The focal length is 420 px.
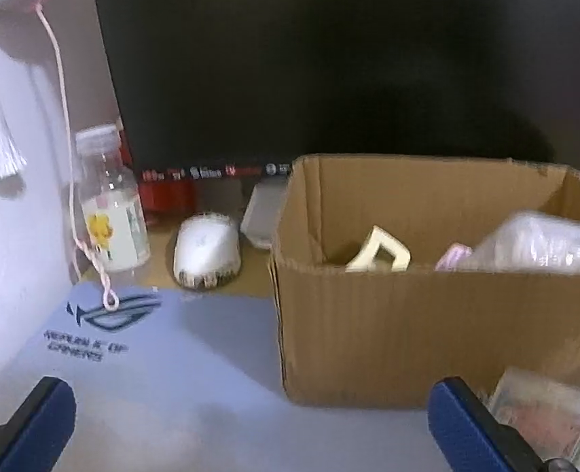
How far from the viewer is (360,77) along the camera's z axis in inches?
11.54

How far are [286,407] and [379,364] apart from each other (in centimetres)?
6.9

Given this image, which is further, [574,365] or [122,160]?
[122,160]

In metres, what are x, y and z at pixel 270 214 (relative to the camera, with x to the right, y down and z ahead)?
(-0.018, -0.020, 0.395)

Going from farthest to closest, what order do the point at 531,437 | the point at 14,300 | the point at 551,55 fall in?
the point at 14,300 > the point at 551,55 > the point at 531,437

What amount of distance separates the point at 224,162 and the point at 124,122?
94mm

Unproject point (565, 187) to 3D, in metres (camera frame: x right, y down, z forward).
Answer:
(0.233, -0.044, 0.296)

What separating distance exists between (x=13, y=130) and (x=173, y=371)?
0.916 feet

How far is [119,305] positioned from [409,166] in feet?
0.888

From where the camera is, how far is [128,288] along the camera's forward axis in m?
0.369

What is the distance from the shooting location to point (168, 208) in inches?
19.32

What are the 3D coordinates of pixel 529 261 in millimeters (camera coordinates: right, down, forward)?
(114, 10, 176)

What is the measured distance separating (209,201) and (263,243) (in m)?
0.145

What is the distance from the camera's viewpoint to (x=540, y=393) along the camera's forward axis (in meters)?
0.174

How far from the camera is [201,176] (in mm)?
352

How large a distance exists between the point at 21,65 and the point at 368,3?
0.330 meters

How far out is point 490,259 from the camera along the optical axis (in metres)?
0.193

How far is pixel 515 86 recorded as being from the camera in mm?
278

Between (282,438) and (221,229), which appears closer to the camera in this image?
(282,438)

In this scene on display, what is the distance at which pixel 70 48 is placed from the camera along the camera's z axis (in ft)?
1.332

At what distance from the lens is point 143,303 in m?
0.347

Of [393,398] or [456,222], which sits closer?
[393,398]

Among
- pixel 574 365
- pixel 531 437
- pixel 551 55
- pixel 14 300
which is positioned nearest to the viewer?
pixel 531 437
